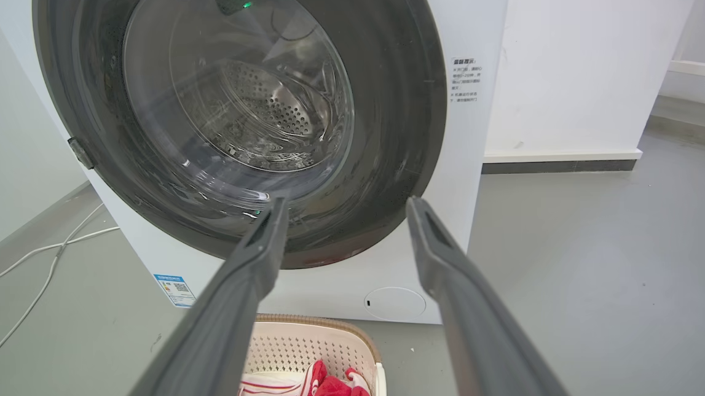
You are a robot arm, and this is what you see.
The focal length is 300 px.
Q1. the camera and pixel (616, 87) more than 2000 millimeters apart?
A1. No

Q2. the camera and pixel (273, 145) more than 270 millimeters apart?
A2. Yes

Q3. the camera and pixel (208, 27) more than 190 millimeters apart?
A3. Yes

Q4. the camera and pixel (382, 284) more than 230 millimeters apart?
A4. Yes

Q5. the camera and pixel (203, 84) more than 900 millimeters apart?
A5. No

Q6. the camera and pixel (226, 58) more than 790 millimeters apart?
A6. No

